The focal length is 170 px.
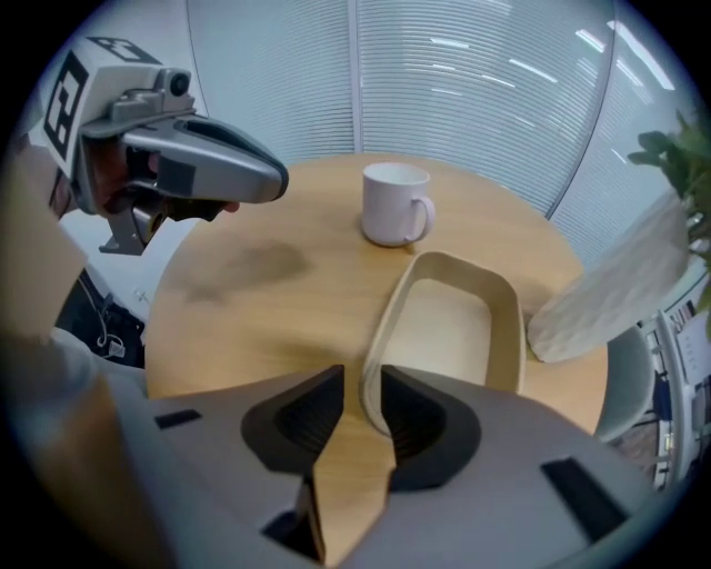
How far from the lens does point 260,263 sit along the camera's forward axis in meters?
0.231

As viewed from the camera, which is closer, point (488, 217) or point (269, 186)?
point (269, 186)

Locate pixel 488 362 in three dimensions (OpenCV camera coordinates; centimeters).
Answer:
(13.2, 8.2, 13.6)

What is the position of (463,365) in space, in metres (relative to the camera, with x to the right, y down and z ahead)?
(0.101, 0.080, 0.137)

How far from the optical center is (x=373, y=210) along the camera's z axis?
212mm

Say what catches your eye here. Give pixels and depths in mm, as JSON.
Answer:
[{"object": "white mug", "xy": [391, 202], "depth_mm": 194}, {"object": "shallow beige container", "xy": [450, 333], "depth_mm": 150}]

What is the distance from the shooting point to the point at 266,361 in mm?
147

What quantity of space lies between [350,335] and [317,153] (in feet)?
3.190

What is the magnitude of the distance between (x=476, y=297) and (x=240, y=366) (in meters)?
0.265

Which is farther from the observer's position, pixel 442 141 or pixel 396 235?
pixel 442 141

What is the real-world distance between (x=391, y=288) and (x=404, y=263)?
0.149ft

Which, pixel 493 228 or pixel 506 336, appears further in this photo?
pixel 493 228

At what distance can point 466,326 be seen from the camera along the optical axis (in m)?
0.152

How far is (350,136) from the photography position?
64.3 cm

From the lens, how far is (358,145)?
66.4cm

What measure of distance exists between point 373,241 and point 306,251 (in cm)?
10.2

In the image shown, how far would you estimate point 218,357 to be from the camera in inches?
5.74

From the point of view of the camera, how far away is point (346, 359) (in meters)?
0.149
